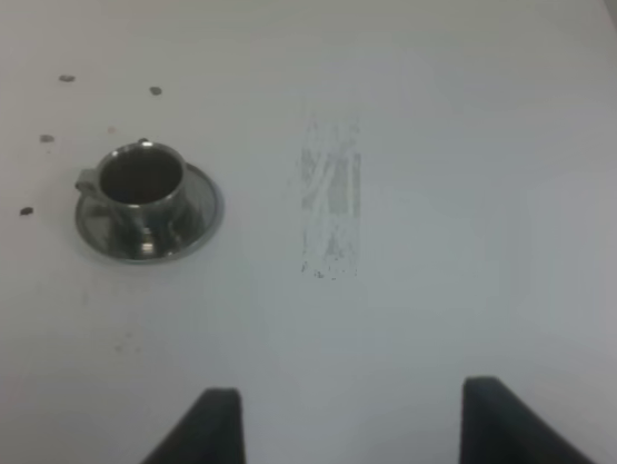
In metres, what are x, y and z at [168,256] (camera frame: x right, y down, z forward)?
(-0.093, 0.016, 0.452)

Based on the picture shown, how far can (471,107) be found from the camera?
57.2 cm

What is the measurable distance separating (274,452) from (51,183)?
259 millimetres

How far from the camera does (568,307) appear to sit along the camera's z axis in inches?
17.63

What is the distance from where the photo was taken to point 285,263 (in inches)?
18.14

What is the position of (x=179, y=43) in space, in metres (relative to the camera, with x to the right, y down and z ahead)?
(-0.114, -0.166, 0.607)

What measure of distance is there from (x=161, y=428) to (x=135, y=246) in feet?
0.41

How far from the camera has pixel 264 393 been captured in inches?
15.74

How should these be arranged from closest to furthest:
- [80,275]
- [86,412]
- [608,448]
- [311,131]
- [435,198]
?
[608,448], [86,412], [80,275], [435,198], [311,131]

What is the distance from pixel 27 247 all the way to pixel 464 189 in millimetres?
312

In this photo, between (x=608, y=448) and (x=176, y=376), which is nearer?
(x=608, y=448)

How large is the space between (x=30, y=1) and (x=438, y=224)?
0.43 meters

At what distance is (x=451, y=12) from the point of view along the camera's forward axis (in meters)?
0.66

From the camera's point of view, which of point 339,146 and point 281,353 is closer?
point 281,353

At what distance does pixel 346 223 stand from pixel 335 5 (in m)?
0.27

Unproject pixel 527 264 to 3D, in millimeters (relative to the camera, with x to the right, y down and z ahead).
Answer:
(152, 22, 469)

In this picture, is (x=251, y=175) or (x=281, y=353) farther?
(x=251, y=175)

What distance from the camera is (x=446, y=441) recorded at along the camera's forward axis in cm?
38.6

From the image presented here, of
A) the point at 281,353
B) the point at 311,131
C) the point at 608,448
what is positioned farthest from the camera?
the point at 311,131

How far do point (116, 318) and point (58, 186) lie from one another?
125 millimetres

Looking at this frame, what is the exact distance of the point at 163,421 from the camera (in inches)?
15.26

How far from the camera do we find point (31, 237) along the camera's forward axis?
1.528 ft

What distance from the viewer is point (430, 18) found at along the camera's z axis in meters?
0.65
